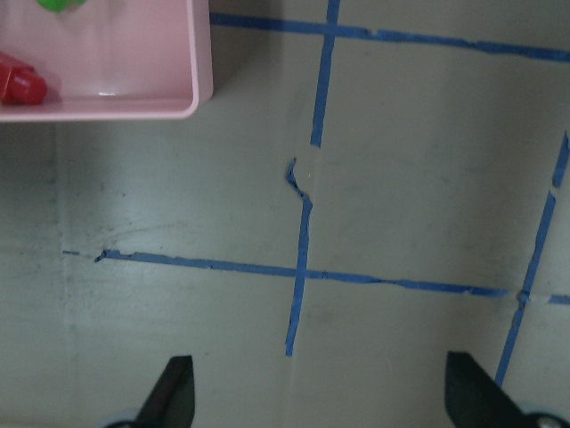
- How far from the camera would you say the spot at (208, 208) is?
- 418 mm.
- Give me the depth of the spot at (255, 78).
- 381 mm.
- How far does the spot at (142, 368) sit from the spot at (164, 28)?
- 363 mm.
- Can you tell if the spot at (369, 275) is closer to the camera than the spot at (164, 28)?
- No.
